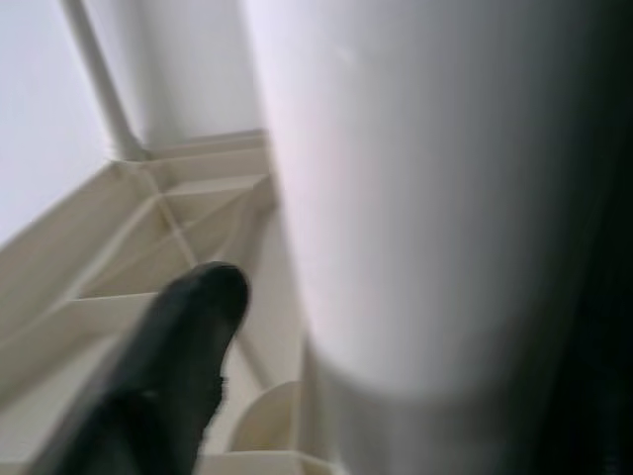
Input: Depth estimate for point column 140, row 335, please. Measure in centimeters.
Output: 6.5 cm.
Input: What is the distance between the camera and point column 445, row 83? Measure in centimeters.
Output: It's about 6.7 cm away.
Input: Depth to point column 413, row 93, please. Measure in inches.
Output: The depth is 2.7 in.
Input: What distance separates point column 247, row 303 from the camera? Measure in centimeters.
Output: About 9.2 cm from the camera.
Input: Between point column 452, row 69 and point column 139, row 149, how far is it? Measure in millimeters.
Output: Looks like 528 mm.
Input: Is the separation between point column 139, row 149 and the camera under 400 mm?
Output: No.
